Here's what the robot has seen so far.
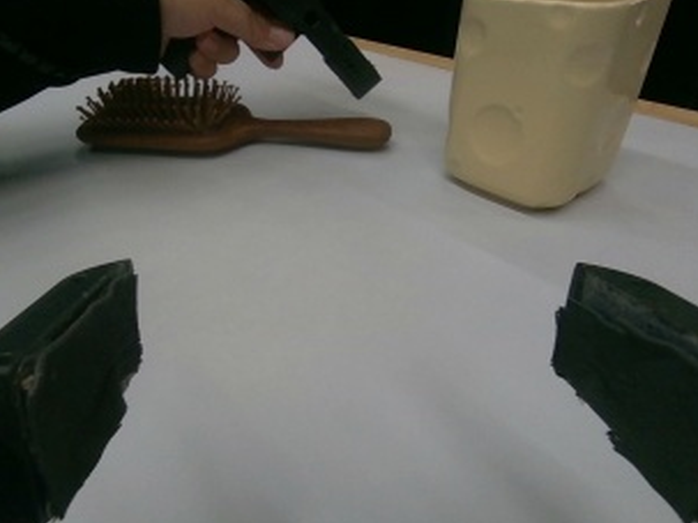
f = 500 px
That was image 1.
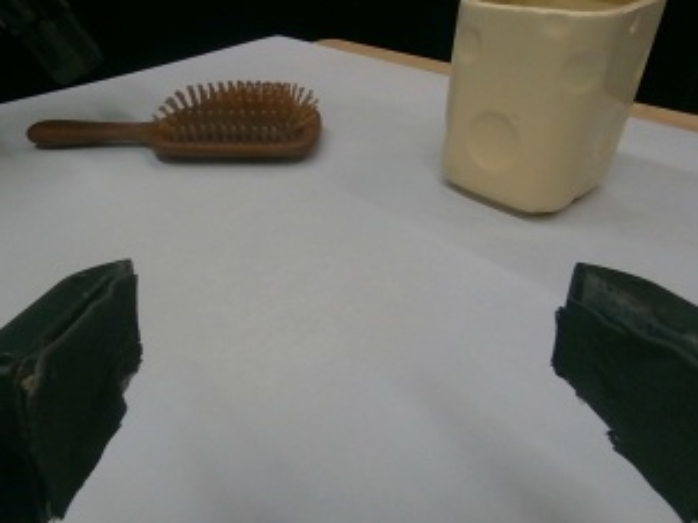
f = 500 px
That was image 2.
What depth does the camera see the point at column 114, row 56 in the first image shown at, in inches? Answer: 11.5 in
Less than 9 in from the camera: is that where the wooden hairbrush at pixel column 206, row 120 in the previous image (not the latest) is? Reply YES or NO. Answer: NO
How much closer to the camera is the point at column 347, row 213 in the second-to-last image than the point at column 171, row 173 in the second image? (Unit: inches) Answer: 2.0 in
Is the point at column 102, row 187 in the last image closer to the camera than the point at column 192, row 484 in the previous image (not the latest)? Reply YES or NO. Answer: NO
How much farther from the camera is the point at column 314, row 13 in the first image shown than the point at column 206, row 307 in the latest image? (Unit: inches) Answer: 3.1 in
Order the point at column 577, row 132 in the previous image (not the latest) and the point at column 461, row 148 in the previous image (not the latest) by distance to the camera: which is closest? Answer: the point at column 577, row 132 in the previous image (not the latest)
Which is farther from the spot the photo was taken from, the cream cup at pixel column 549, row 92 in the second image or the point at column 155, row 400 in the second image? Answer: the cream cup at pixel column 549, row 92 in the second image
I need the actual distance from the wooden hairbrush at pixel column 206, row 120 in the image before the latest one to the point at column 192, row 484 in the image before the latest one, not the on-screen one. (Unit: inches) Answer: 10.6 in
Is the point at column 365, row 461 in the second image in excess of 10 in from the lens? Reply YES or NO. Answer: NO
